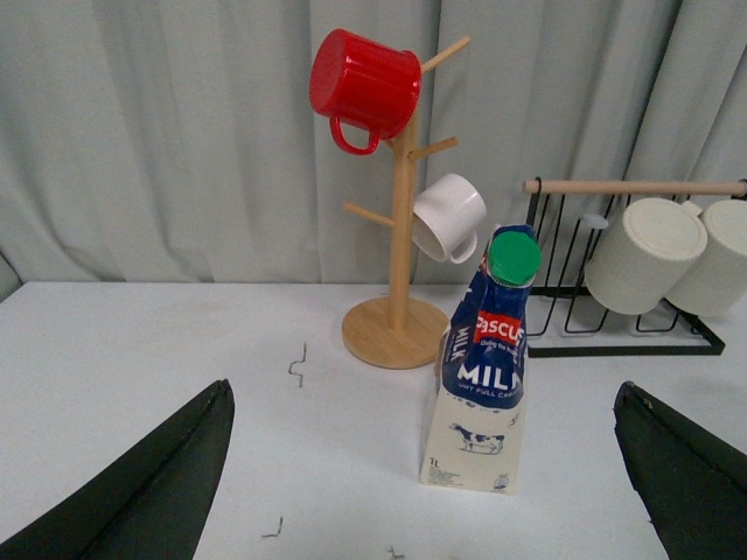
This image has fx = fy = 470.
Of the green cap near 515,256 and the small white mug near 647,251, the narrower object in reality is the green cap.
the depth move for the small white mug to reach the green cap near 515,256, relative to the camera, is closer
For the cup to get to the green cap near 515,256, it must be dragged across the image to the right.
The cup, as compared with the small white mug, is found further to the left in the image.
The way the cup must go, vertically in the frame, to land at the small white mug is down.
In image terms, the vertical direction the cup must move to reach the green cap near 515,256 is down.
